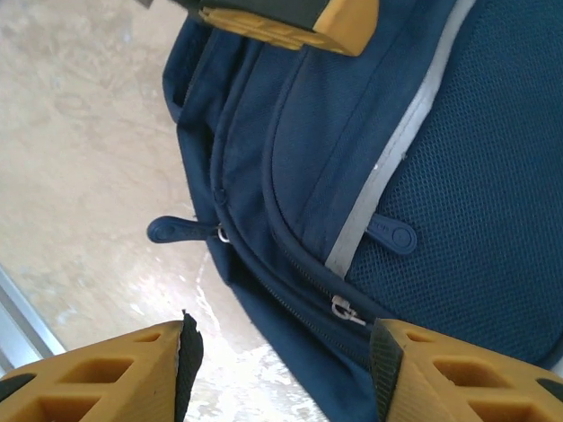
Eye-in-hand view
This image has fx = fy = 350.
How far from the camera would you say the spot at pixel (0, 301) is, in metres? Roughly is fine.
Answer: It's roughly 0.28 m from the lens.
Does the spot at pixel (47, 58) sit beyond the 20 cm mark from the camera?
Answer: Yes.
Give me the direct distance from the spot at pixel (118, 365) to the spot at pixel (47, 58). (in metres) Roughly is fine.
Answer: My estimate is 0.35 m.
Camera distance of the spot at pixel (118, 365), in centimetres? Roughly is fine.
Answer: Approximately 7 cm.
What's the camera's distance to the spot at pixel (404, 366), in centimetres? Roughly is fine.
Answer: I'd estimate 7 cm.
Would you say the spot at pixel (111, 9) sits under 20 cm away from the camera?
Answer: No.
